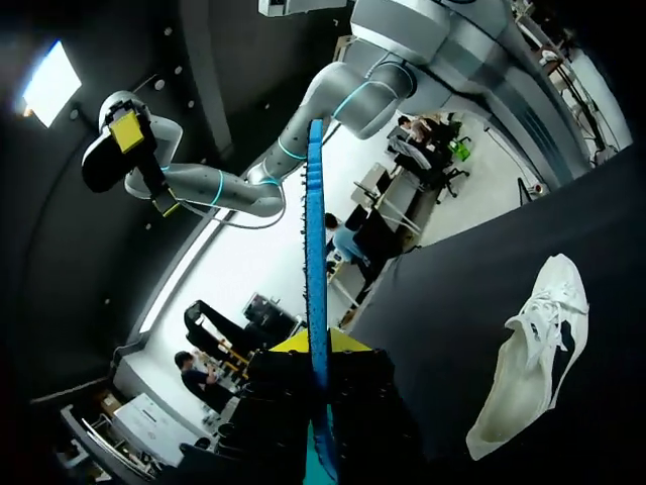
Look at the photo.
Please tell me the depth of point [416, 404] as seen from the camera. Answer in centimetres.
Depth: 30.3 cm.
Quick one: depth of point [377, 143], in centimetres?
Its depth is about 396.1 cm.
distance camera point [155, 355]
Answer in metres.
Close to 2.479 m.
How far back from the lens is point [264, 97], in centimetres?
About 287.7 cm.
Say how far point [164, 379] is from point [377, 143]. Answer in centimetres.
It's about 594.5 cm.
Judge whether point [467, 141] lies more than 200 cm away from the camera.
yes
